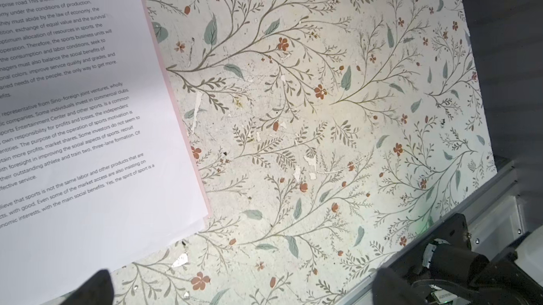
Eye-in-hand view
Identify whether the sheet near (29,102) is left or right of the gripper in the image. My answer: left.
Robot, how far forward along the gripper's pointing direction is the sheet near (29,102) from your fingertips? That'd be 0.143 metres.
